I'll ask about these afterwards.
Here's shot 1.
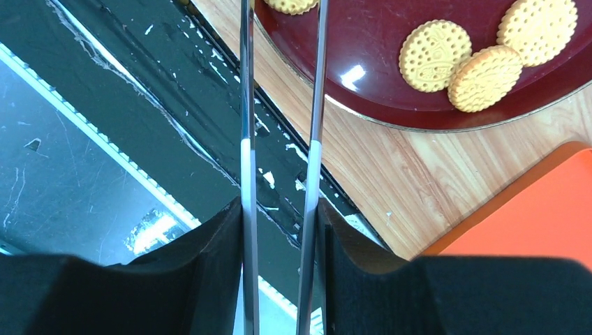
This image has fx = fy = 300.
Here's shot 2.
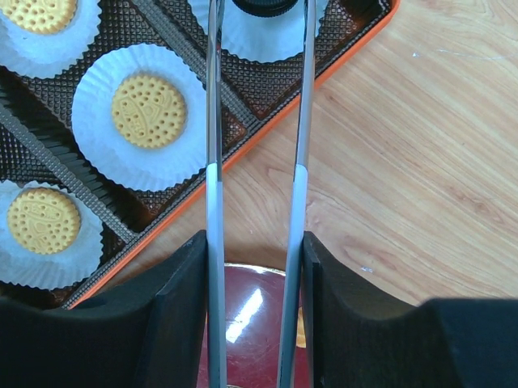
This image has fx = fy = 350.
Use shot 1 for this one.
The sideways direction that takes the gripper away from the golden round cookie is left.
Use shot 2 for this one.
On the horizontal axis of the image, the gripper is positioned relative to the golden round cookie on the right.
